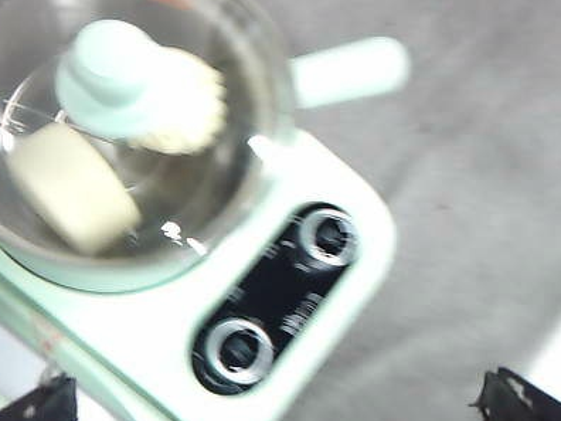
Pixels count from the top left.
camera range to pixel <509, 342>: 46.3 centimetres.
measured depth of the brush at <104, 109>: 26.4 centimetres.
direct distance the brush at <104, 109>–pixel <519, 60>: 38.3 centimetres.
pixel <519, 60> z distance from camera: 52.8 centimetres.
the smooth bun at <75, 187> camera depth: 29.1 centimetres.
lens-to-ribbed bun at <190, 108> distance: 32.0 centimetres.
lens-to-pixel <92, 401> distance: 30.2 centimetres.
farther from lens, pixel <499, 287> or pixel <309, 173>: Pixel <499, 287>.
